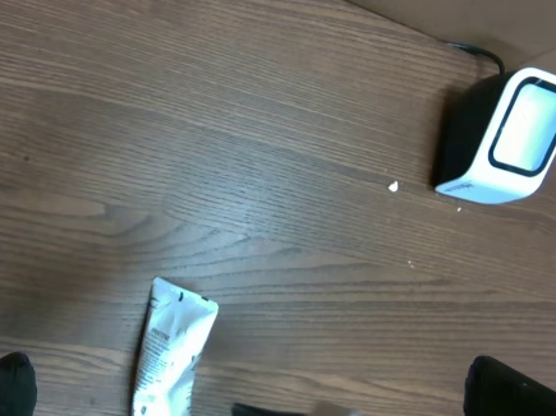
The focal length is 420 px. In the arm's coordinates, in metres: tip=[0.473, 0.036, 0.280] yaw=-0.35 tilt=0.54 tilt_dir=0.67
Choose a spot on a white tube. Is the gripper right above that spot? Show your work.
White tube: pixel (182, 312)
Going straight down, the gripper lands at: (146, 269)
Gap right in the image: about 0.025 m
Gap up in the image: about -0.031 m
Image right, in the arm's axes = (cos(yaw), sin(yaw)) = (cos(-0.35), sin(-0.35)) = (0.939, -0.343)
Image up, in the arm's axes = (-sin(yaw), cos(yaw)) = (0.343, 0.939)
Move = gap right * image right + gap up * image up = 0.025 * (0.939, -0.343) + (-0.031) * (0.343, 0.939) = (0.013, -0.038) m
Target = tip + move = (0.473, 0.036) + (0.013, -0.038) = (0.486, -0.002) m
Length of the move = sqrt(0.013^2 + (-0.038)^2) = 0.040 m
Lined up (within 0.02 m)? 0.040 >= 0.02, so no
